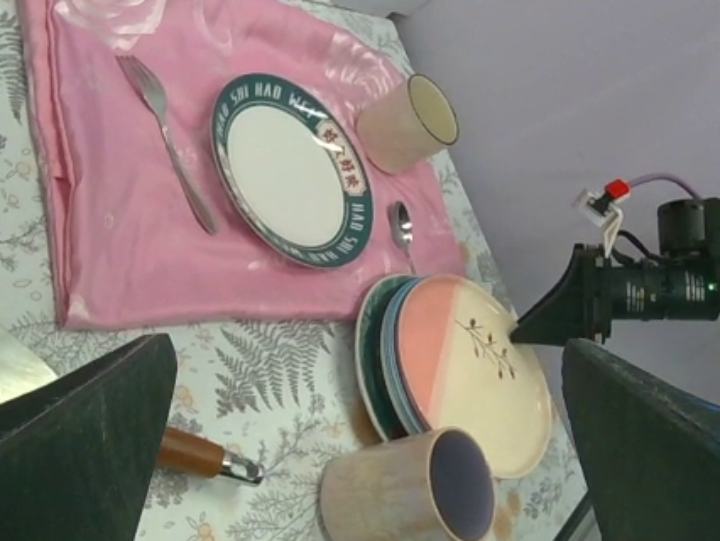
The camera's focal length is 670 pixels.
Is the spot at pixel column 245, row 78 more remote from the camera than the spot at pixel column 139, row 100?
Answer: Yes.
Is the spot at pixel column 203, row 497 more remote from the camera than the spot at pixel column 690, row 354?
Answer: No.
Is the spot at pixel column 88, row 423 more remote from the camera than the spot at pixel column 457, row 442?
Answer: No.
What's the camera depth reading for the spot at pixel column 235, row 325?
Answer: 21.1 inches.
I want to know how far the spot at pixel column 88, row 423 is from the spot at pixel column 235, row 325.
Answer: 17.0 inches.
